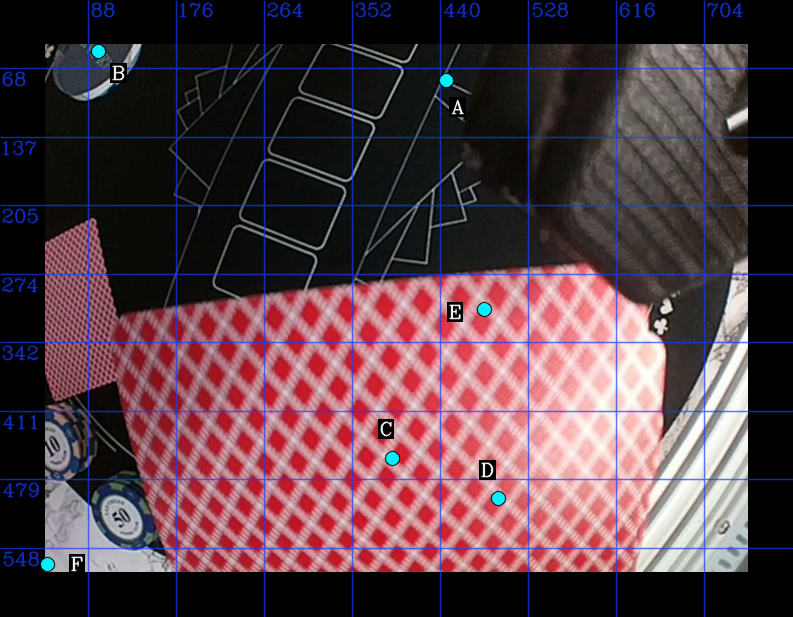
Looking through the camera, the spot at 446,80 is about 217 millimetres away.
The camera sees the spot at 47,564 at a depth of 218 millimetres.
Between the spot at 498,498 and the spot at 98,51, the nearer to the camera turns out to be the spot at 498,498.
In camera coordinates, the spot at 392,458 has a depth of 47 millimetres.
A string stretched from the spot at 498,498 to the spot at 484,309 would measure 21 millimetres.
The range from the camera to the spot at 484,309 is 46 millimetres.
